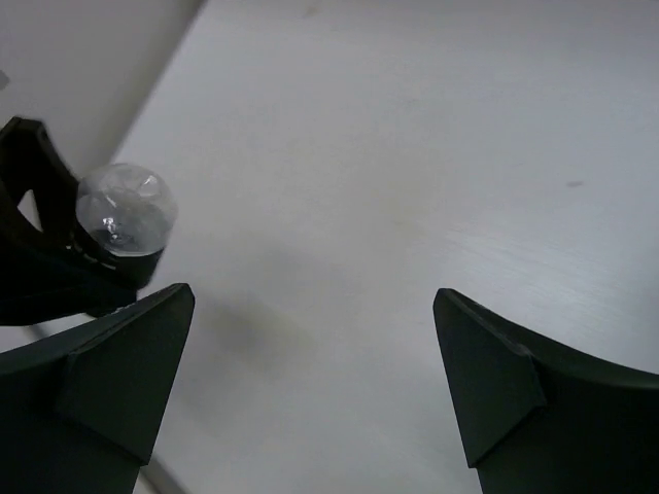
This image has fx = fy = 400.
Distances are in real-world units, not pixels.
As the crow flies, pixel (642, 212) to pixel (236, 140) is 51.0 cm.
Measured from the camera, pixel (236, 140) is 61.2 cm away.
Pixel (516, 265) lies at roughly 38.2 cm from the camera.
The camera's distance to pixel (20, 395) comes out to 6.8 cm.
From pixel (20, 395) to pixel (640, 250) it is 42.1 cm.
